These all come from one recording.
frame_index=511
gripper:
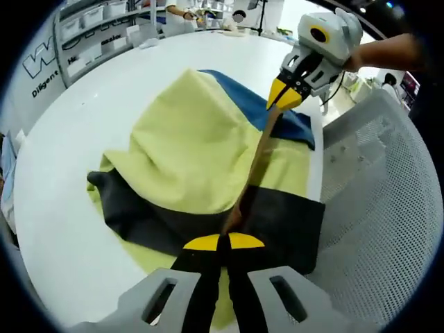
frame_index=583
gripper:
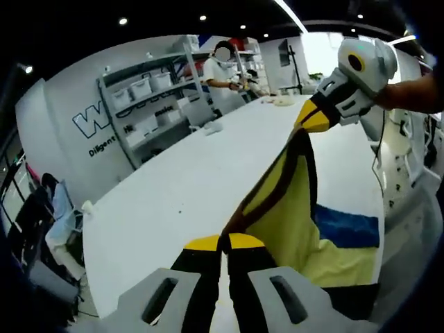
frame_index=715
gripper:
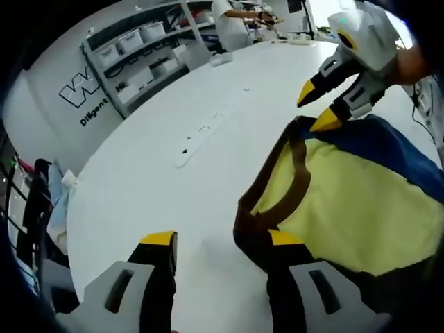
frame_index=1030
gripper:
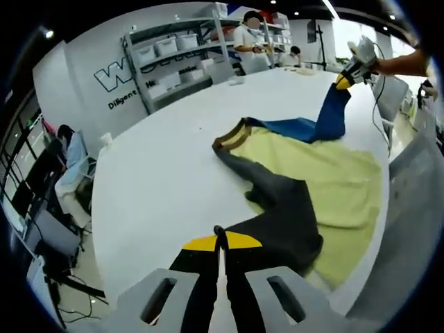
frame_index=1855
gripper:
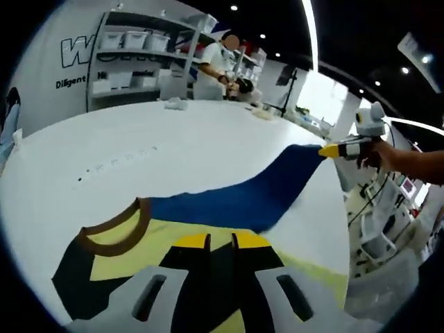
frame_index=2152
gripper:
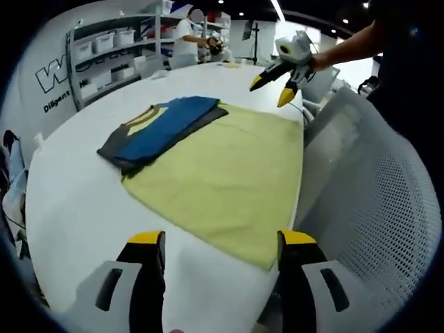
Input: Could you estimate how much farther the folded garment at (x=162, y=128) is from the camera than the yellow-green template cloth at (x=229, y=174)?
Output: approximately 8.2 cm
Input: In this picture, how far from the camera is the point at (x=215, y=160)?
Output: approximately 24.4 cm
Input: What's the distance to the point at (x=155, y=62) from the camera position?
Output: approximately 178.0 cm
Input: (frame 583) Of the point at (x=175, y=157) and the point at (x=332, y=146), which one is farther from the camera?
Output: the point at (x=175, y=157)
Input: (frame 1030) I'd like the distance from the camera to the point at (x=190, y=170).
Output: approximately 34.9 cm
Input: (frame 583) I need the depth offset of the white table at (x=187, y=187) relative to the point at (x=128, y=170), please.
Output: approximately -159.2 cm
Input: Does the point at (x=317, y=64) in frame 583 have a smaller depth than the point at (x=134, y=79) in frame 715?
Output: no
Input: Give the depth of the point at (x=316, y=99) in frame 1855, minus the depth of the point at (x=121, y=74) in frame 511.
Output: 381.3 cm
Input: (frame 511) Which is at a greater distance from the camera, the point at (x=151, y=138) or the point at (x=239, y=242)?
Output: the point at (x=151, y=138)
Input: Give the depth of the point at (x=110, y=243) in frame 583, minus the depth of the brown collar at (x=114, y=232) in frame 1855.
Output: 20.3 cm
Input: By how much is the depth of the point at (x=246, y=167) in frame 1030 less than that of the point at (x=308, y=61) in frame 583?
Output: 333.7 cm
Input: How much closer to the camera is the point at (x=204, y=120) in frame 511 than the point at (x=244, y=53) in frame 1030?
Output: 113.2 cm
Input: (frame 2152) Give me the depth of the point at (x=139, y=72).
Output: approximately 163.5 cm
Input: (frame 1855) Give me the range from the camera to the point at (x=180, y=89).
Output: approximately 193.9 cm
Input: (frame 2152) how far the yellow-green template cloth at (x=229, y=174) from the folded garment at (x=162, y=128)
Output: approximately 19.5 cm
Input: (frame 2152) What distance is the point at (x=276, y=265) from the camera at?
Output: approximately 12.9 cm
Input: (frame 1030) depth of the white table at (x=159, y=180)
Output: approximately 34.7 cm
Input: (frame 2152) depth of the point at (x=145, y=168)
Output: approximately 22.2 cm
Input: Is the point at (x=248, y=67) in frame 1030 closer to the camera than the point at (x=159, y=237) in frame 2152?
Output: no
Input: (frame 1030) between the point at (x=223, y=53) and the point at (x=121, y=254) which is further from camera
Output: the point at (x=223, y=53)
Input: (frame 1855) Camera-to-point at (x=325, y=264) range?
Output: approximately 19.3 cm
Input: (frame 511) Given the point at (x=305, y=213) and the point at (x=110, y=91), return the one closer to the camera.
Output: the point at (x=305, y=213)
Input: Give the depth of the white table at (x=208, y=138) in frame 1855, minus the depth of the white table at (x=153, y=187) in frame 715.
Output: 30.4 cm
